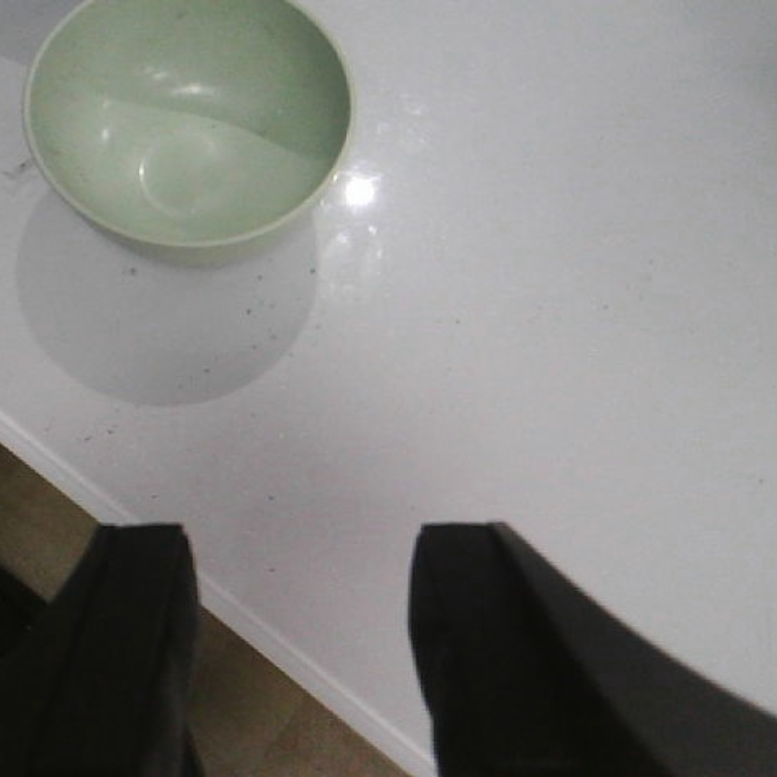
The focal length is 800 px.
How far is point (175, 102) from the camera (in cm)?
38.9
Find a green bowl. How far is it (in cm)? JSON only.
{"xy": [186, 122], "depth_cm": 38.9}
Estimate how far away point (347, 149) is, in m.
0.316
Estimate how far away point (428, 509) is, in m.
0.335
